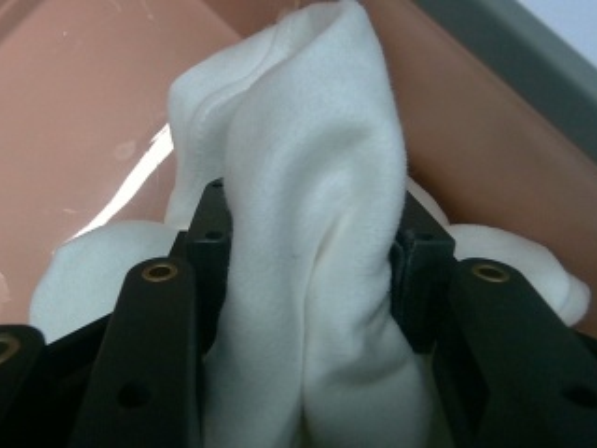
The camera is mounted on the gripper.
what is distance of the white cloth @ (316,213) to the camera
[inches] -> Around 3.2in.
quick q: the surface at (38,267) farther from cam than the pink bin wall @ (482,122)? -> Yep.
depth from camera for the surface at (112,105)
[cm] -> Around 16.9cm.
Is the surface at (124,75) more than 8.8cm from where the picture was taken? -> Yep.
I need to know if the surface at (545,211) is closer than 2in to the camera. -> Nope.
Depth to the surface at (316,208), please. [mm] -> Around 82mm.
